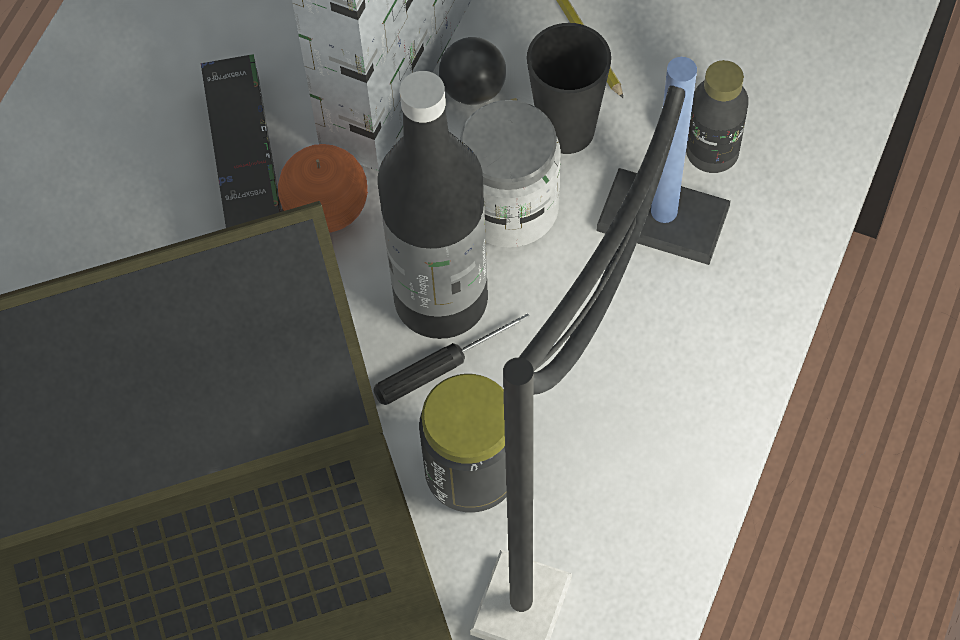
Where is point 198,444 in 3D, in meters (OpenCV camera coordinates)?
(-0.212, 0.094, 1.444)

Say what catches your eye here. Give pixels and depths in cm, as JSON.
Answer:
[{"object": "cup", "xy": [569, 69], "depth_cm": 157.5}]

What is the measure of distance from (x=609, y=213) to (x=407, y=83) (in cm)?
32.7

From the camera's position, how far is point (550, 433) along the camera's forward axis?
148.8 cm

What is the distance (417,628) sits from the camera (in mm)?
1408

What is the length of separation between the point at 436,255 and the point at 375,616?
0.270 metres

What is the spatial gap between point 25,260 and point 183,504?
0.866 feet

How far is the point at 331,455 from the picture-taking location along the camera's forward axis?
1471 millimetres

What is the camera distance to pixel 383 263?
1559 mm

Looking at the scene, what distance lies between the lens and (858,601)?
208.1cm

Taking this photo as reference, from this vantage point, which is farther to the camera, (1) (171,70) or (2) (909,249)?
(2) (909,249)

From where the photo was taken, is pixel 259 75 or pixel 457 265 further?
pixel 259 75

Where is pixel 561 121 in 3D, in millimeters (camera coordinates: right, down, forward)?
(66, -160, 1547)

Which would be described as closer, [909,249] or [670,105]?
[670,105]

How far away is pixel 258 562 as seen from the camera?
1.433 metres

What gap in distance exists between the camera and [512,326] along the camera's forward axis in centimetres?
152.0

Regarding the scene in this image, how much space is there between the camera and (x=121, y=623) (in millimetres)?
1414

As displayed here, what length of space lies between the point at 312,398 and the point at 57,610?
245 millimetres
